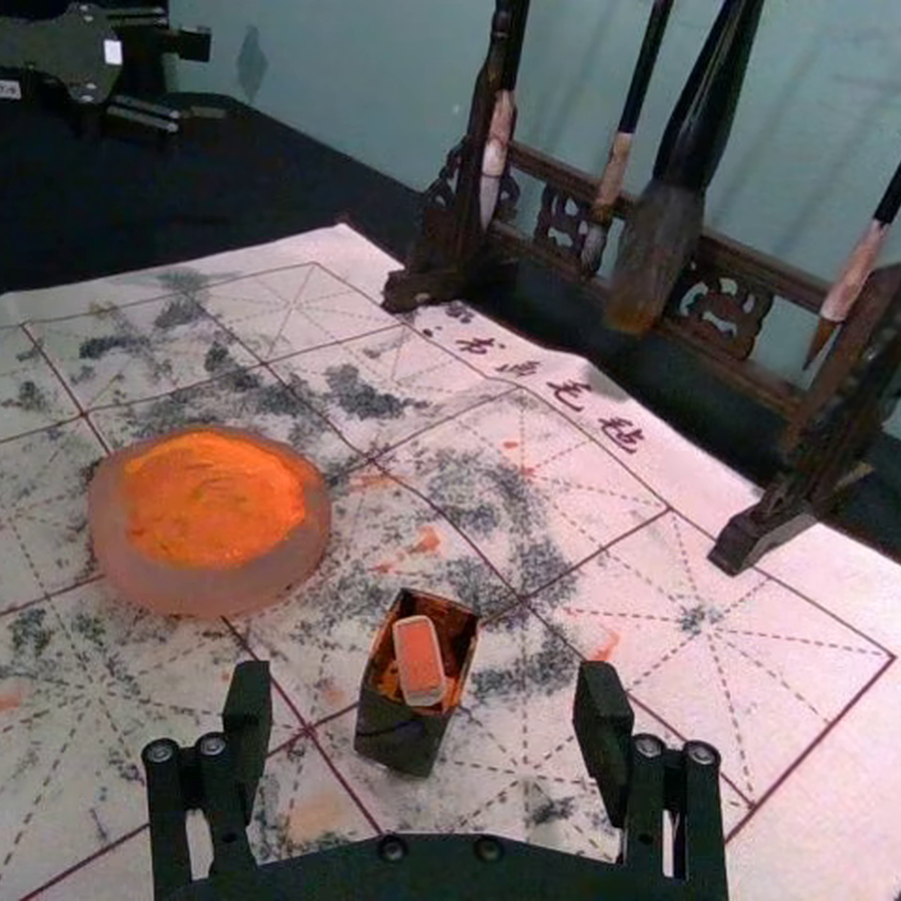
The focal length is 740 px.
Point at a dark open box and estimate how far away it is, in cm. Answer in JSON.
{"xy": [404, 738], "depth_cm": 20.9}
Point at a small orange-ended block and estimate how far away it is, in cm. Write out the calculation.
Location: (417, 661)
Opposite edges: (410, 618), (427, 707)
Apparent size = √((427 - 410)² + (707 - 618)²) = 91 px
True size ≈ 2.2 cm
Depth = focal length · true size / apparent size = 740 · 2.2 / 91 = 17.9 cm
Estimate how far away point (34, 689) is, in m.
0.236
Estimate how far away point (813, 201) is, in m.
0.402
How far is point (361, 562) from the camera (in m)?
0.291
